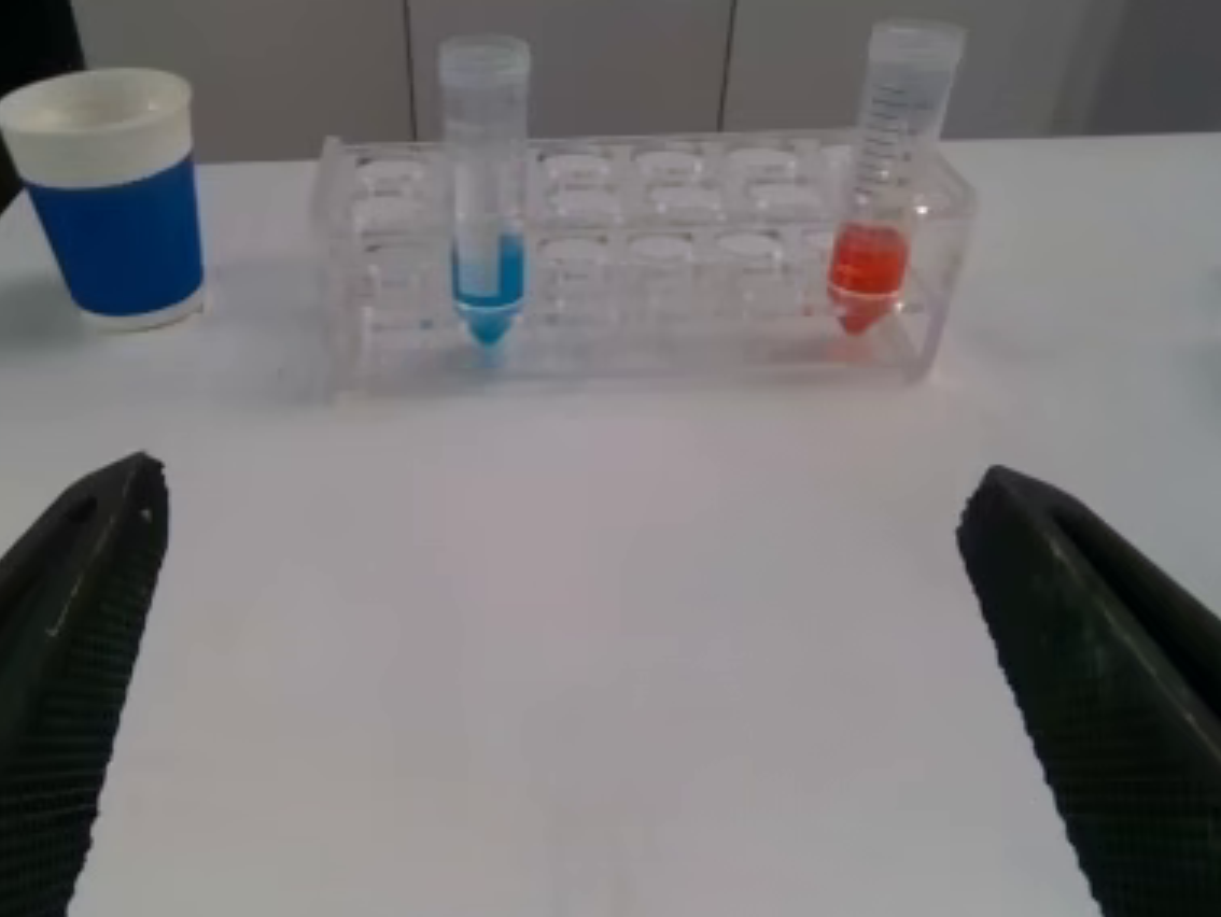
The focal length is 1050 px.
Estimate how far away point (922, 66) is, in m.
0.345
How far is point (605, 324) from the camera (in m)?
0.410
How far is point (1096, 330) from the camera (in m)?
0.434
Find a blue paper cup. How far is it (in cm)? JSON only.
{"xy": [92, 201], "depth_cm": 41.4}
